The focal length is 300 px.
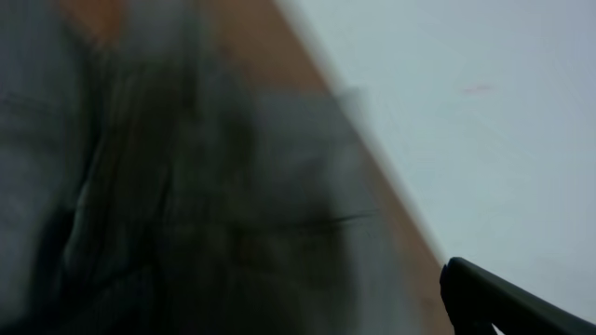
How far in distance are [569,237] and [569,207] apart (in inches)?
1.92

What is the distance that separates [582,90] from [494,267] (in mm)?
280

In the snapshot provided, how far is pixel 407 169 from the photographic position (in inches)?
19.10

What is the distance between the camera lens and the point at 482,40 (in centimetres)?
38.1

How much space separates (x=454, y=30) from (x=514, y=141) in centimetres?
16.2

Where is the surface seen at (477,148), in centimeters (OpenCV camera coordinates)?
(24.3, -2.6, 41.2)

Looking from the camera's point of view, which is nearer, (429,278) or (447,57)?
(447,57)

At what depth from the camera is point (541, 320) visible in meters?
0.060

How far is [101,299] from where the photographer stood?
0.072 m

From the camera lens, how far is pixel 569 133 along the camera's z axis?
1.157ft

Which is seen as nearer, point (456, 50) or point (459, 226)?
point (456, 50)

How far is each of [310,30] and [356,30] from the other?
6.6 cm

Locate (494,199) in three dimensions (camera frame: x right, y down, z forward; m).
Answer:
(0.280, 0.046, 0.431)

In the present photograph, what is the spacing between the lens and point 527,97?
36.5cm

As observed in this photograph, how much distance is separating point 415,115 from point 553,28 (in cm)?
19.4

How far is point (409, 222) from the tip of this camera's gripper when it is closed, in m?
0.425

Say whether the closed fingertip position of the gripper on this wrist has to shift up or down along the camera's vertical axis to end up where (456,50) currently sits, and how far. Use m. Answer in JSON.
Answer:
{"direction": "up", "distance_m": 0.181}

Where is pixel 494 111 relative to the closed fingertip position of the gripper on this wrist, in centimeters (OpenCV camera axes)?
(24.7, -10.6, 28.6)

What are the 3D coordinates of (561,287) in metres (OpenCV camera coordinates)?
(0.380, 0.174, 0.436)

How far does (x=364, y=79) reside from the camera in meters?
0.454

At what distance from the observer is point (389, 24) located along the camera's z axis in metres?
0.400

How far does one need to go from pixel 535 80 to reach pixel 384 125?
193 millimetres

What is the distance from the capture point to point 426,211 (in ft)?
1.644
